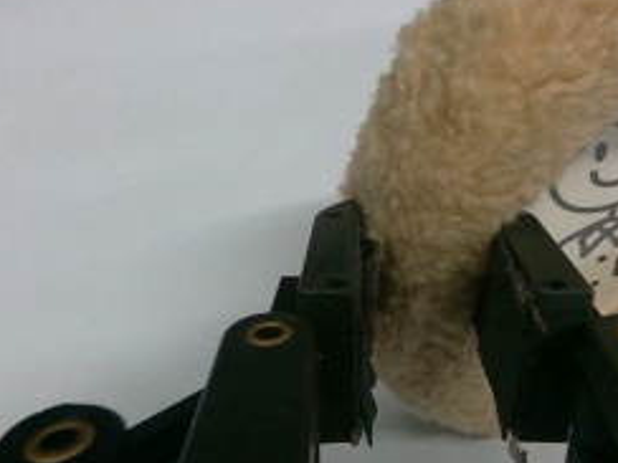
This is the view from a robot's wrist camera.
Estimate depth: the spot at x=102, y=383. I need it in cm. 16.6 cm
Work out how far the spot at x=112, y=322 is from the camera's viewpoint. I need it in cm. 17.9 cm
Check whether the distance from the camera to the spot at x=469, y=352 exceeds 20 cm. no
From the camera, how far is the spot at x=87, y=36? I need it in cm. 28.1 cm
